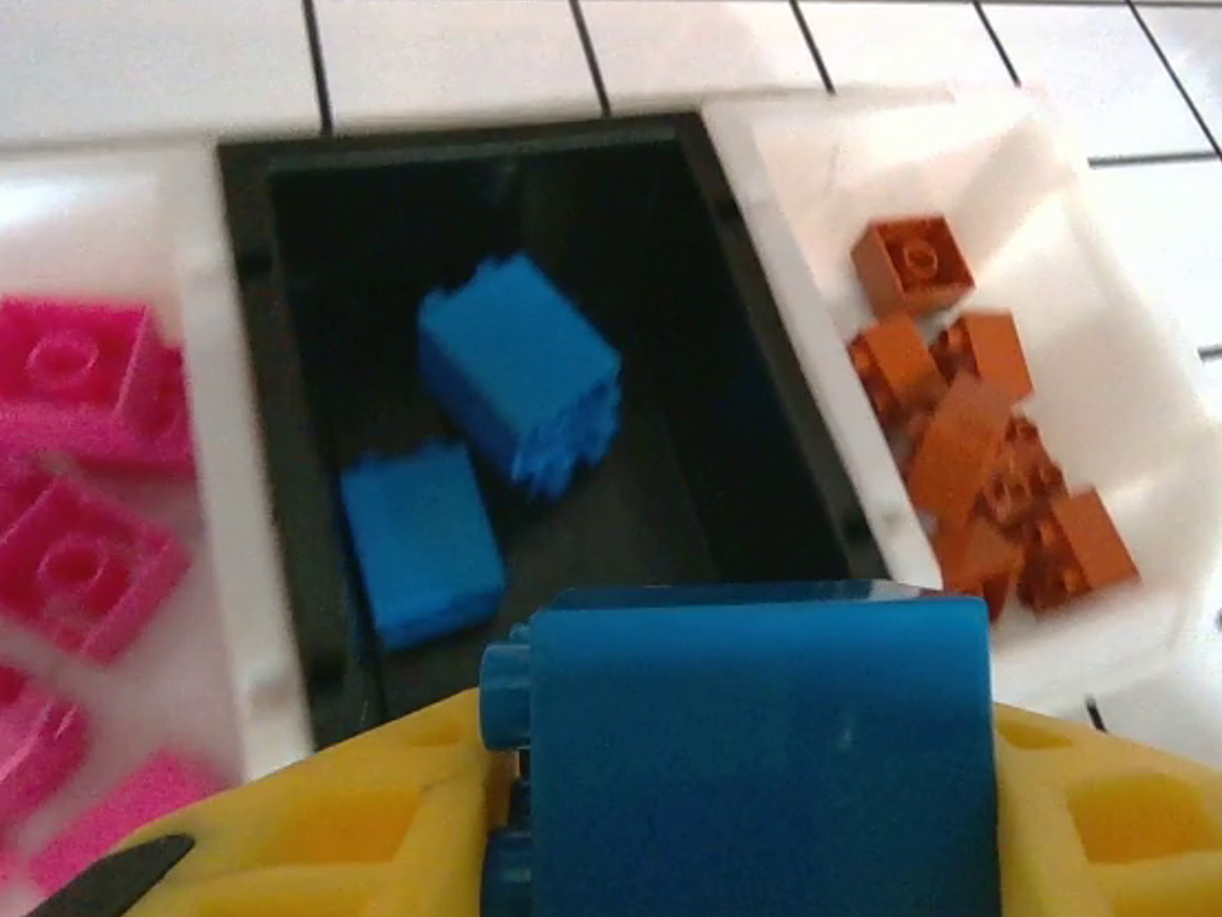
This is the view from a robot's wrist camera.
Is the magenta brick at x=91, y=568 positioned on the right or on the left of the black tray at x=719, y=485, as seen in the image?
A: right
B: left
B: left
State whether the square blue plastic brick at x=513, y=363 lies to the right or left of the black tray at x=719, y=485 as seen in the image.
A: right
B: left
B: left
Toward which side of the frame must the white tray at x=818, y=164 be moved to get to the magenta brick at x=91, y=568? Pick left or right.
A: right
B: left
B: left
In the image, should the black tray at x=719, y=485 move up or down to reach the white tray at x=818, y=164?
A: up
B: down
A: up
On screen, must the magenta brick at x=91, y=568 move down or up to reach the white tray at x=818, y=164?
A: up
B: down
A: up
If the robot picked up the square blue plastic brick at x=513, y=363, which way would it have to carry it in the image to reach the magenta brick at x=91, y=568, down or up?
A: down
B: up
A: down
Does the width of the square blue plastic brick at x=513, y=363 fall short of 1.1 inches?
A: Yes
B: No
B: No
